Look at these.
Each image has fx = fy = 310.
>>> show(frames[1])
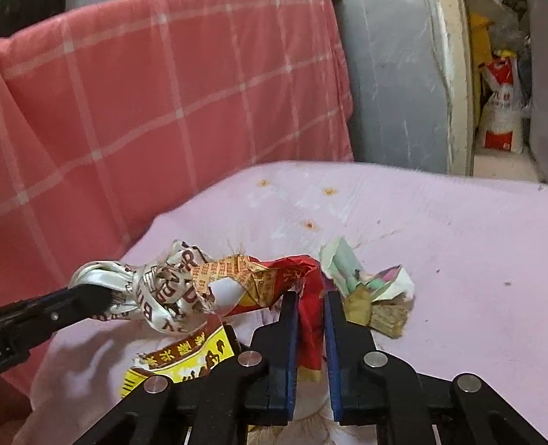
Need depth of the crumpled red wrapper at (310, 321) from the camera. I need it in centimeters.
10.7cm
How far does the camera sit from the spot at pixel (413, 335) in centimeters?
13.3cm
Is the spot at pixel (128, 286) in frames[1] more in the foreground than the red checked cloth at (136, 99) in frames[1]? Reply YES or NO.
YES
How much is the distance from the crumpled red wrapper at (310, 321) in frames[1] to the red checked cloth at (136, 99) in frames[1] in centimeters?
26.4cm
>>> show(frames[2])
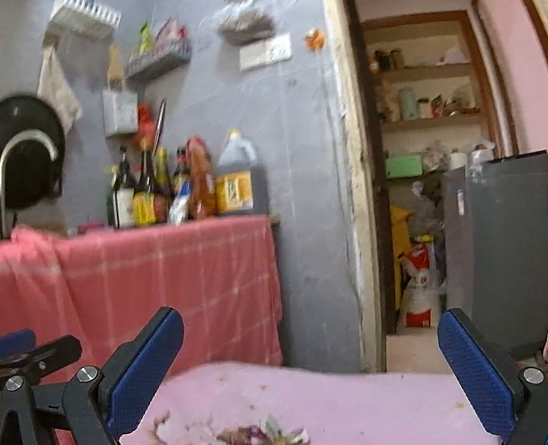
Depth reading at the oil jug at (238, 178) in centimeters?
79.7cm
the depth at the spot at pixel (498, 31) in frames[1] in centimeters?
93.2cm
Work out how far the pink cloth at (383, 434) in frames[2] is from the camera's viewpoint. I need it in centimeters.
24.9cm
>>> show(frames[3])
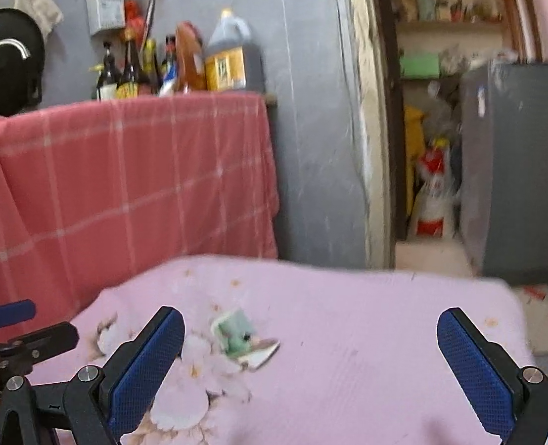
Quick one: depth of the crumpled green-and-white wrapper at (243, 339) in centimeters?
24.6cm
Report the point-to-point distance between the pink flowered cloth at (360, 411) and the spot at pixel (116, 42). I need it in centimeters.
106.8cm
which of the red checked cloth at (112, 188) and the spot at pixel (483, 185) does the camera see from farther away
the spot at pixel (483, 185)
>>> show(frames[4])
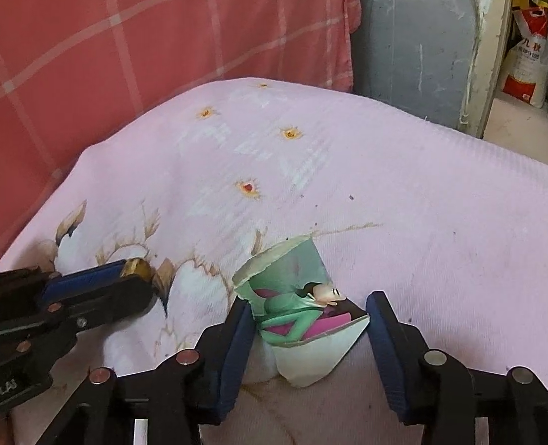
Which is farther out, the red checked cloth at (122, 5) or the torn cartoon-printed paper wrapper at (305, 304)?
the red checked cloth
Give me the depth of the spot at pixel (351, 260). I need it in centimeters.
12.7cm
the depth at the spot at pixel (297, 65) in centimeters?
38.4cm
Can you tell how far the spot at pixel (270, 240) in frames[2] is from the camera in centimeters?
76.3cm
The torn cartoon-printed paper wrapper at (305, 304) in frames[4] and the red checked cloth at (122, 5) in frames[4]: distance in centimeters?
25.9cm
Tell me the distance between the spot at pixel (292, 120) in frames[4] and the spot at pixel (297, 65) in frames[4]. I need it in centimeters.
24.7cm
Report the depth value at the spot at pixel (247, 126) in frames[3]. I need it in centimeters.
59.5cm
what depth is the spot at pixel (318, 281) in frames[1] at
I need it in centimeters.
11.5cm
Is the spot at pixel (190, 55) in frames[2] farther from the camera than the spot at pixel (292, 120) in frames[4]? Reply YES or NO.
YES
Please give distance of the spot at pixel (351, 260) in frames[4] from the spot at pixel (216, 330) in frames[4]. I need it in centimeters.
6.5cm
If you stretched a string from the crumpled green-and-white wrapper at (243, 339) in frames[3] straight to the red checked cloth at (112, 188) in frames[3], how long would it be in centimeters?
25.3cm
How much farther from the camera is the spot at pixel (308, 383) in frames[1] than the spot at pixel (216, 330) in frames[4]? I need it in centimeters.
2.6cm
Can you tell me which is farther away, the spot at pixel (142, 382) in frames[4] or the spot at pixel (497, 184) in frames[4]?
the spot at pixel (497, 184) in frames[4]
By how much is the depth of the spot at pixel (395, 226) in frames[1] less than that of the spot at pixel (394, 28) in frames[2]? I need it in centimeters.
152.0cm
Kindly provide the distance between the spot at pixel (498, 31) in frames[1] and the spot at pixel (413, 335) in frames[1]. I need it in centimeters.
159.4cm
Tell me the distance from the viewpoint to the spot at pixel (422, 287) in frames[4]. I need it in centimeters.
10.9cm
